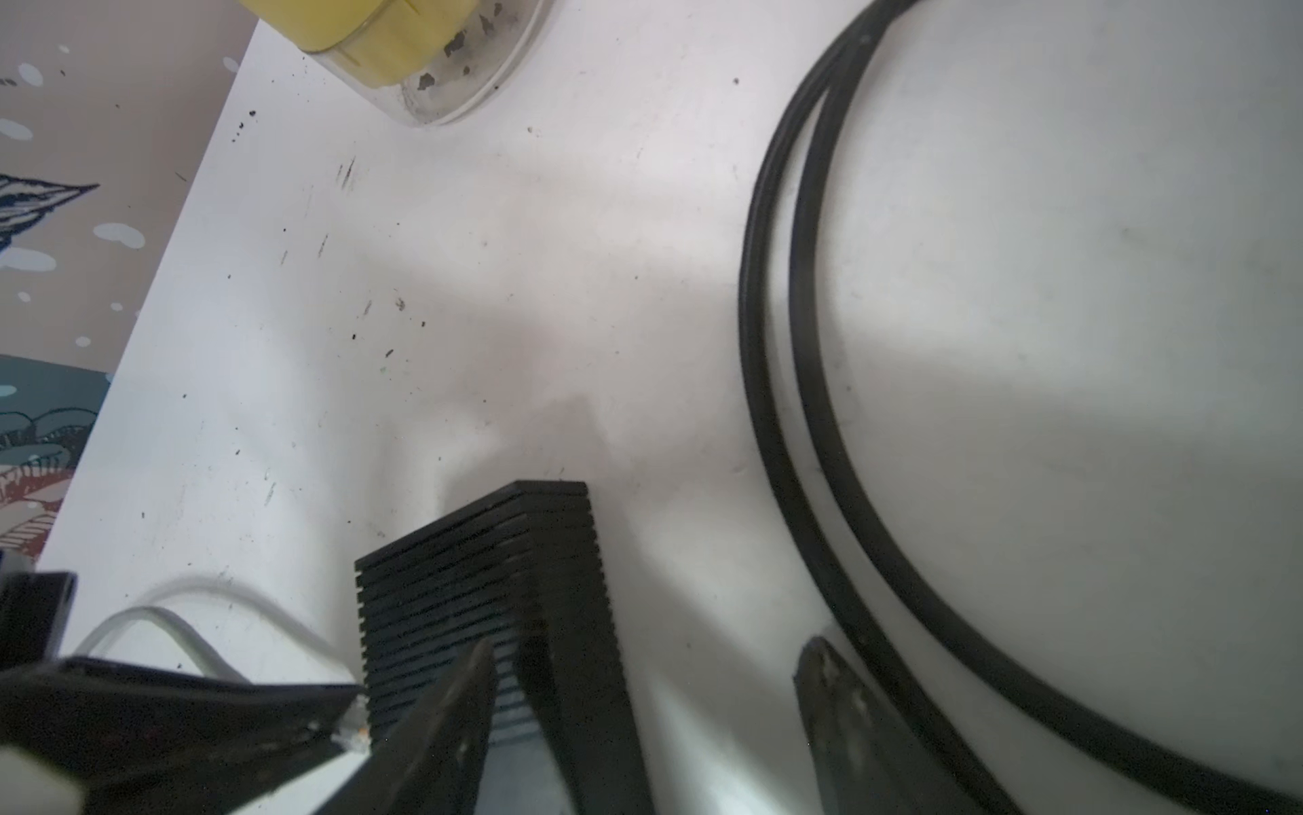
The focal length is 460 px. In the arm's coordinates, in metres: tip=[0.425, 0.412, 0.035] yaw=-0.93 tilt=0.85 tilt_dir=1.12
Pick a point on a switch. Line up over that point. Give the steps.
Switch: pixel (480, 587)
Spot straight below the gripper: (684, 643)
Error right in the image ≈ -0.042 m
Error up in the image ≈ 0.012 m
Image right, in the arm's axes = (cos(yaw), sin(yaw)) = (cos(-0.93), sin(-0.93)) = (0.598, -0.802)
Image up, in the arm's axes = (-sin(yaw), cos(yaw)) = (0.802, 0.598)
Move = error right * image right + error up * image up = -0.042 * (0.598, -0.802) + 0.012 * (0.802, 0.598) = (-0.015, 0.041) m
New position = tip + move = (0.425, 0.412) + (-0.015, 0.041) = (0.410, 0.453) m
Distance to move = sqrt((-0.015)^2 + 0.041^2) = 0.044 m
Lined up before moving (within 0.02 m)? 0.044 >= 0.02, so no
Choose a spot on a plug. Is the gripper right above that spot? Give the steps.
Plug: pixel (351, 733)
Spot straight below the gripper: (684, 643)
Error right in the image ≈ -0.107 m
Error up in the image ≈ -0.031 m
Image right, in the arm's axes = (cos(yaw), sin(yaw)) = (cos(-0.93), sin(-0.93)) = (0.598, -0.802)
Image up, in the arm's axes = (-sin(yaw), cos(yaw)) = (0.802, 0.598)
Move = error right * image right + error up * image up = -0.107 * (0.598, -0.802) + (-0.031) * (0.802, 0.598) = (-0.089, 0.067) m
New position = tip + move = (0.425, 0.412) + (-0.089, 0.067) = (0.336, 0.479) m
Distance to move = sqrt((-0.089)^2 + 0.067^2) = 0.111 m
Lined up (within 0.02 m)? 0.111 >= 0.02, so no
